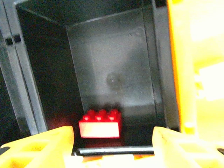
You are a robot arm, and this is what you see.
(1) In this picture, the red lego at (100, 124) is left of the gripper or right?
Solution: Left
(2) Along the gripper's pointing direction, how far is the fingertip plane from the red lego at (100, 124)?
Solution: 5.4 centimetres
